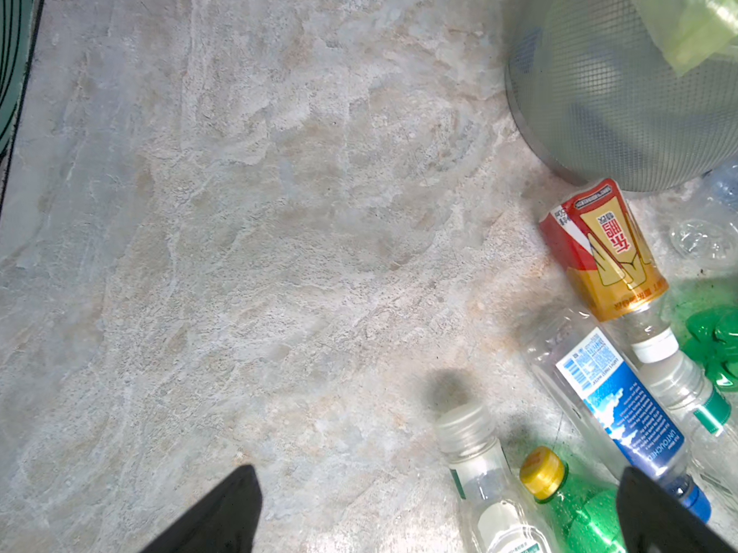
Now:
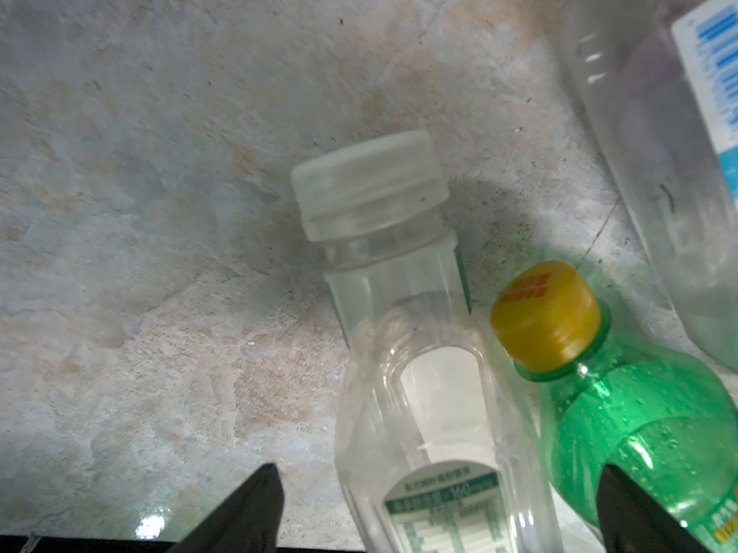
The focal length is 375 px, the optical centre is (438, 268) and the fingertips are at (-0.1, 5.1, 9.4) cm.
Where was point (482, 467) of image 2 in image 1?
[529, 543]
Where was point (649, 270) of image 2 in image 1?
[586, 444]
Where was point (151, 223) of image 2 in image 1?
[354, 456]
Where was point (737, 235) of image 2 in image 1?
[600, 426]
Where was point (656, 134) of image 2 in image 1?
[563, 392]
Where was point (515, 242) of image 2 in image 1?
[522, 439]
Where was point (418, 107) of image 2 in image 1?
[470, 385]
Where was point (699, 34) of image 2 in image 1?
[564, 366]
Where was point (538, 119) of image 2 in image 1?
[520, 382]
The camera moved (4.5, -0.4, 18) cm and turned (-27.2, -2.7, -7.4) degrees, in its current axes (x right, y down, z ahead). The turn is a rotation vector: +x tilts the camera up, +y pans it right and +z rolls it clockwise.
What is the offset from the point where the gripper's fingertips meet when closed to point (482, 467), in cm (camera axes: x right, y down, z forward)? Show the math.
In image 1: (529, 543)
Lens distortion: small, but non-square pixels can throw off triangulation
Estimated depth ≈ 9.2 cm
Right of the camera ≈ 1.1 cm
Down from the camera ≈ 4.6 cm
Offset = (right, down, depth) - fingertips = (1.1, 4.6, 9.2) - (-0.1, 5.1, 9.4) = (1.2, -0.5, -0.2) cm
Between the fingers? yes
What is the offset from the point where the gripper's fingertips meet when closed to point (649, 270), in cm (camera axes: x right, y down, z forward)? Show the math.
In image 1: (586, 444)
Lens distortion: small, but non-square pixels can throw off triangulation
Estimated depth ≈ 14.3 cm
Right of the camera = (x - centre x) * depth / focal length = (649 - 438) * 14.3 / 375 = 8.0 cm
Down from the camera = (y - centre y) * depth / focal length = (270 - 268) * 14.3 / 375 = 0.1 cm
Offset = (right, down, depth) - fingertips = (8.0, 0.1, 14.3) - (-0.1, 5.1, 9.4) = (8.1, -5.0, 4.9) cm
Between the fingers? no
